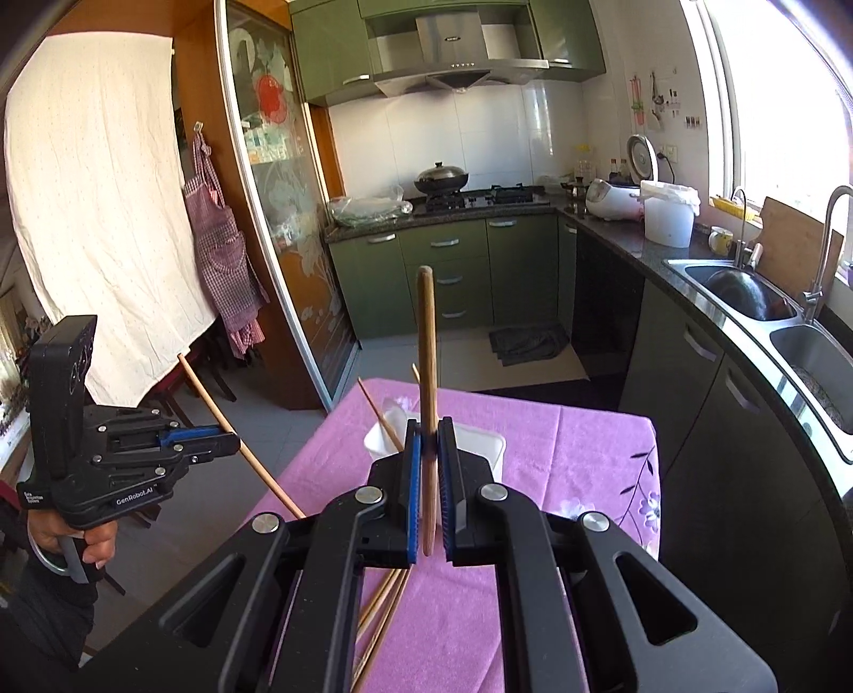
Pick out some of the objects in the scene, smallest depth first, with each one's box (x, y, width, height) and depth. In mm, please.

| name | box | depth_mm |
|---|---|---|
| white plastic container | [364, 405, 142, 77] | 325 |
| white plastic container | [640, 181, 59, 67] | 824 |
| white rice cooker | [586, 135, 72, 86] | 1135 |
| checkered apron | [184, 133, 85, 225] | 1153 |
| dark floor mat | [482, 373, 143, 38] | 1313 |
| black wok with lid | [414, 162, 55, 34] | 1632 |
| black gas stove | [413, 184, 137, 33] | 1708 |
| dark floor mat | [489, 323, 80, 43] | 1905 |

